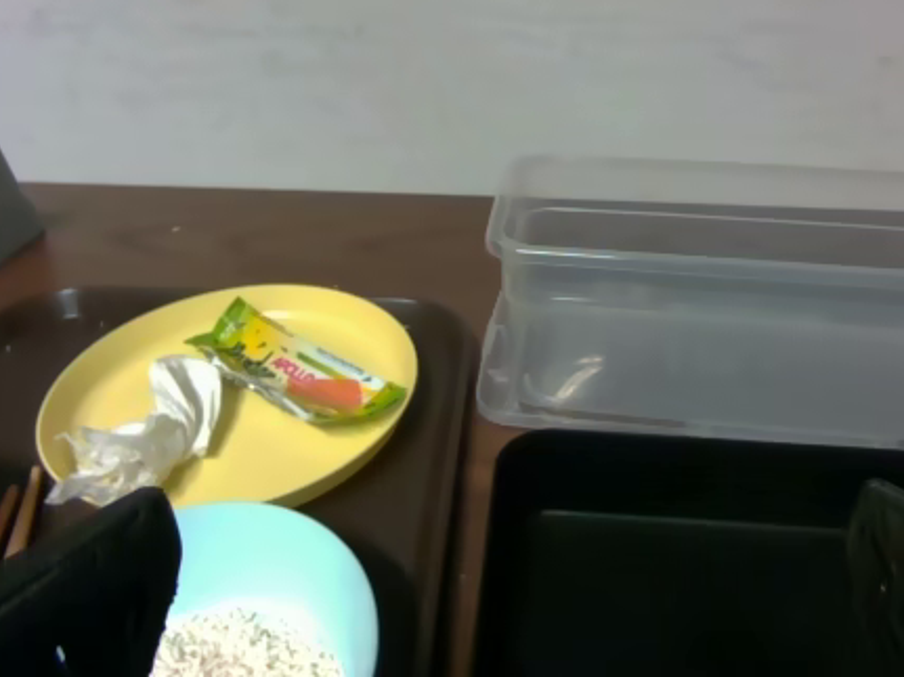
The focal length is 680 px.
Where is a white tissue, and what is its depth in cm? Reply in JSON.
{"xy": [131, 455], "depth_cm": 28.4}
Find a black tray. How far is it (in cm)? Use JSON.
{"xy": [665, 571], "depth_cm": 27.8}
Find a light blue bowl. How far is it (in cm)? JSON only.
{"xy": [269, 562], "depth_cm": 24.9}
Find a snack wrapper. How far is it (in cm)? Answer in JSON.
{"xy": [269, 361], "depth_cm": 38.2}
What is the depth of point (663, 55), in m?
0.554
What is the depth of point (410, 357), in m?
0.377
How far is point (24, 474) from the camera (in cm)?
32.1
